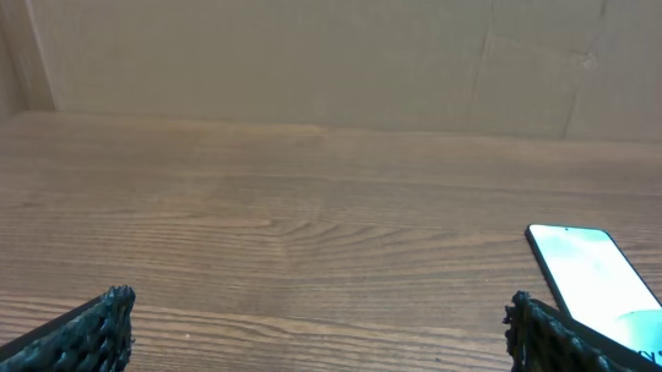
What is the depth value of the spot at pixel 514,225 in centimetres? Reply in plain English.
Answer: The camera sees the spot at pixel 514,225 at a depth of 40.7 cm.
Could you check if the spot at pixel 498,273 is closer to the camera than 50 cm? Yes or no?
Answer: Yes.
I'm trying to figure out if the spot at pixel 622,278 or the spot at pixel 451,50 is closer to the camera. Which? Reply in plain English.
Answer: Of the spot at pixel 622,278 and the spot at pixel 451,50, the camera is closer to the spot at pixel 622,278.
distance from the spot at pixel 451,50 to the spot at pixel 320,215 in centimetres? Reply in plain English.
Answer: Measured point to point, the spot at pixel 451,50 and the spot at pixel 320,215 are 31.6 cm apart.
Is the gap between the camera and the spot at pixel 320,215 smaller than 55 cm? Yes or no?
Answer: Yes.
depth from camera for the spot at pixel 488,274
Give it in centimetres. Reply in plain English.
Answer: The spot at pixel 488,274 sits 34.7 cm from the camera.
